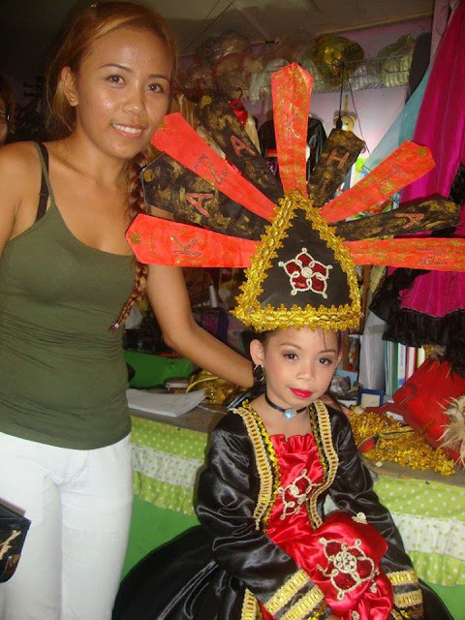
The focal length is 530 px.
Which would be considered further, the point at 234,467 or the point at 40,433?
the point at 234,467

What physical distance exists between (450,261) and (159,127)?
68cm

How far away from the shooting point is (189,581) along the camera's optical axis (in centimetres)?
132

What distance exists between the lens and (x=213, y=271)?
3418 millimetres

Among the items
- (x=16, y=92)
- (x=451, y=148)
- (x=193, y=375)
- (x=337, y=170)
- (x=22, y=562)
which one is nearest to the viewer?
(x=22, y=562)

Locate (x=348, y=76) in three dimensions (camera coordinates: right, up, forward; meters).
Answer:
(0.70, 1.41, 3.21)

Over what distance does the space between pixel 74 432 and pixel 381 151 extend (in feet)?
6.16

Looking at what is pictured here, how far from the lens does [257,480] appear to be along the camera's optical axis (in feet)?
4.27

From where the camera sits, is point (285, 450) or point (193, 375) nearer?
point (285, 450)

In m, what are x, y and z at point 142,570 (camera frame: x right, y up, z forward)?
(-0.24, -0.70, 1.43)

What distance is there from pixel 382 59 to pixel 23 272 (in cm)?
283

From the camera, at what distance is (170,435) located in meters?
1.92

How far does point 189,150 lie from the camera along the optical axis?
3.68 ft

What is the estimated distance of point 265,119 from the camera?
3.78 meters

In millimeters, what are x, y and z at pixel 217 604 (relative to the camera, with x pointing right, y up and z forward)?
(-35, -685, 1243)

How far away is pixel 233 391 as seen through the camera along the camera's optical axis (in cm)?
223

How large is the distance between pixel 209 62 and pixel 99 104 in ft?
8.90

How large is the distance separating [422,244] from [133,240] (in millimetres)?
621

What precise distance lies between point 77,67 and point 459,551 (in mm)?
1569

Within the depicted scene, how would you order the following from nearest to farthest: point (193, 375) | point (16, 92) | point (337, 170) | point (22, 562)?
point (22, 562)
point (337, 170)
point (193, 375)
point (16, 92)

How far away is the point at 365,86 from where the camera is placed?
3297 millimetres

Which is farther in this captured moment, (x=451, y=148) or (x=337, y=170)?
(x=451, y=148)

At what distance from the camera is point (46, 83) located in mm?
1235
